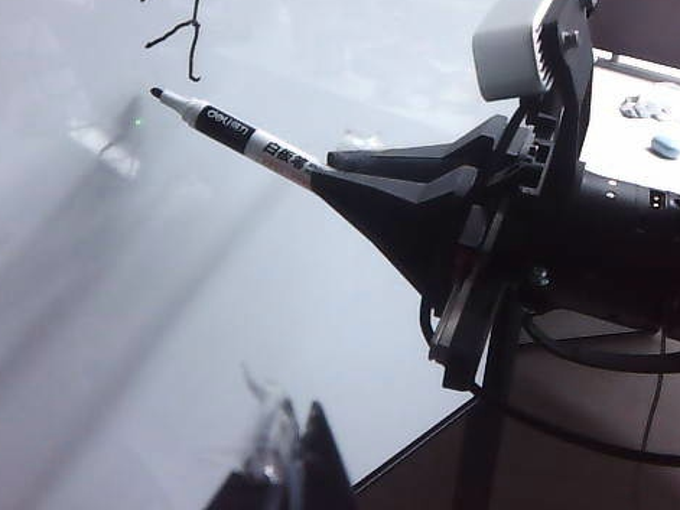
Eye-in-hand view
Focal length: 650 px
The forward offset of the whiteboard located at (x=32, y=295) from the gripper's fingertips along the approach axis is 18.6 centimetres.
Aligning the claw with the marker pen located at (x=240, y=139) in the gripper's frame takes 4.9 centimetres to the left and 6.0 centimetres down.
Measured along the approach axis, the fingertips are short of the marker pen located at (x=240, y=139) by 21.1 centimetres.
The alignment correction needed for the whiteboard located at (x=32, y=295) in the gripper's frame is 15.4 centimetres to the left and 13.4 centimetres down.
